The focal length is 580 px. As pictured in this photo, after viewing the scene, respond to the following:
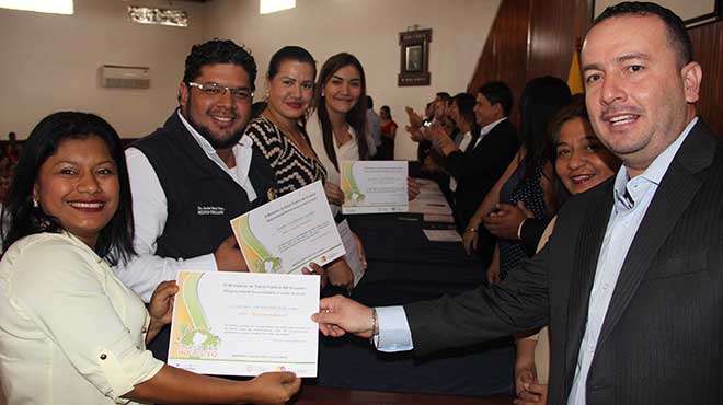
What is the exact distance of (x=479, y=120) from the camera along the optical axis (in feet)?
14.1

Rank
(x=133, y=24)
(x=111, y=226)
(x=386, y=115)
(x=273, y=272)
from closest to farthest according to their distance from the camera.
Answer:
(x=111, y=226)
(x=273, y=272)
(x=386, y=115)
(x=133, y=24)

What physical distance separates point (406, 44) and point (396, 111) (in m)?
1.22

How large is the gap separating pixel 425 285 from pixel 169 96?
43.4ft

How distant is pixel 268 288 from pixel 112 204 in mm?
416

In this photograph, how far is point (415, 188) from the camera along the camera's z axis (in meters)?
3.35

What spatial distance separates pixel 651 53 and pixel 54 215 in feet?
4.21

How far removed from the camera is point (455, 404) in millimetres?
1464

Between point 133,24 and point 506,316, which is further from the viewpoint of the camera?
point 133,24

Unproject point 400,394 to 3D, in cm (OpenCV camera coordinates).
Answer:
(10, 50, 150)

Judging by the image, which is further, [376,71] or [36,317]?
[376,71]

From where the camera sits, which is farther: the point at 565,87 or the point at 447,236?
the point at 447,236

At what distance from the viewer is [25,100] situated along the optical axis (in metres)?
12.1

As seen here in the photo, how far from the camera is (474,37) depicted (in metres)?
8.96

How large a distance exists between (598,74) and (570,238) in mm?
347

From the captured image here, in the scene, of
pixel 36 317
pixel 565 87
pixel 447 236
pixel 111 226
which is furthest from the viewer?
pixel 447 236

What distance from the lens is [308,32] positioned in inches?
467

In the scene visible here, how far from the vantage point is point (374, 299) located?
218 centimetres

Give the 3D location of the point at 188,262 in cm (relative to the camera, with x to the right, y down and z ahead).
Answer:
(-49, 17, 163)

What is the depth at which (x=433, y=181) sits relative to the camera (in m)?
6.50

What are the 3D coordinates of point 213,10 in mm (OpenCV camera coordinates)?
(-3716, -4813, 14414)

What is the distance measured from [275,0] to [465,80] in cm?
369

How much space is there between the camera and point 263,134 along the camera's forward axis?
225 cm
